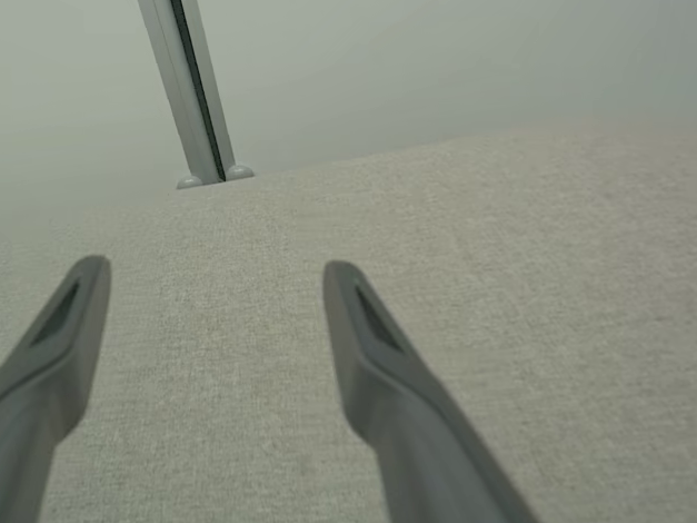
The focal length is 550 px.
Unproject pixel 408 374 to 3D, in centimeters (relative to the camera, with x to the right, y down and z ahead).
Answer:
(0.8, 1.6, 8.3)

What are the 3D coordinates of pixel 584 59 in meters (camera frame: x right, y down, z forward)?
(0.268, -0.236, 0.692)

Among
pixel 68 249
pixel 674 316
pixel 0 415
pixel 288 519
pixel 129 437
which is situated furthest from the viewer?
pixel 68 249

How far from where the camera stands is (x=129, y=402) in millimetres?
235

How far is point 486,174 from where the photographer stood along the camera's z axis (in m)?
0.38

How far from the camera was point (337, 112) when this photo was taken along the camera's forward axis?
69.6 cm

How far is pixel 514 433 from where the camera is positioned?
21.7 cm

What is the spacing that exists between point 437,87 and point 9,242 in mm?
520

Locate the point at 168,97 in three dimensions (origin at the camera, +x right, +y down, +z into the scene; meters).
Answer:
(-0.224, -0.208, 0.650)

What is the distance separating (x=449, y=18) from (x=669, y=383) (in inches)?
20.69

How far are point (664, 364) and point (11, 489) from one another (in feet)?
0.79

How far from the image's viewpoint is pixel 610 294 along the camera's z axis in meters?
0.27

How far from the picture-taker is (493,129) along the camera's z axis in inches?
28.73

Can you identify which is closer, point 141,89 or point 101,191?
point 141,89

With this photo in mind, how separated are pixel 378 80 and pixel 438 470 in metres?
0.66

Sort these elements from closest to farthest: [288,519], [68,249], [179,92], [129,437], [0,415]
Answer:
[0,415]
[288,519]
[129,437]
[68,249]
[179,92]

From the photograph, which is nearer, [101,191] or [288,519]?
[288,519]

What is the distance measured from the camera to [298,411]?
22.8cm

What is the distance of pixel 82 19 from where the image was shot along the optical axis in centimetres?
58.2

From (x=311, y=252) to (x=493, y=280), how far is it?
9.7cm

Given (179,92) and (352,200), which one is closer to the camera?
(352,200)

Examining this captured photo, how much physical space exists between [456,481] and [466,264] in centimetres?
23.4

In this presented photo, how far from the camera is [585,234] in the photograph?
0.31 metres
